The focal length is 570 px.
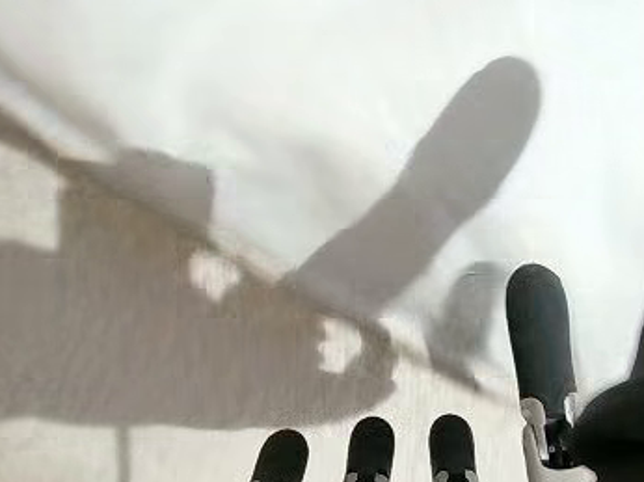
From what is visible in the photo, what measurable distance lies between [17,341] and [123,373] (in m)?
0.032

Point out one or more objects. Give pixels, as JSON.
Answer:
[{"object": "white cloth", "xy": [285, 66]}]

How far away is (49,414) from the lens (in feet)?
0.628

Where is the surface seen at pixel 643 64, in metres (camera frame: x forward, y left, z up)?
(0.121, -0.070, 0.039)

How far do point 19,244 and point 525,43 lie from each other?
15.8 centimetres

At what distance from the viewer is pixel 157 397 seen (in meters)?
0.195

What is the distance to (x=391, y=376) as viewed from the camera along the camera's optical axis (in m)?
0.185

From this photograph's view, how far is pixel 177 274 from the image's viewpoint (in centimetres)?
19.5

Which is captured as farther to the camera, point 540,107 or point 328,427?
point 328,427

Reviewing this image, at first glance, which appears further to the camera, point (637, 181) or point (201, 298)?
point (201, 298)

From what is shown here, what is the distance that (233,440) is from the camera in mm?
197

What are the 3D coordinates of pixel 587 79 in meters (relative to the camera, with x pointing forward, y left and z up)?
(0.122, -0.058, 0.035)

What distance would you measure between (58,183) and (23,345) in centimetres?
5.1

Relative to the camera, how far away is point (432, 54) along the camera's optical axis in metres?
0.124

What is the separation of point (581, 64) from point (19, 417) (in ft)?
0.622

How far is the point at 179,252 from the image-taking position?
0.193 meters

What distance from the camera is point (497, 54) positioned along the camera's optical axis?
121mm
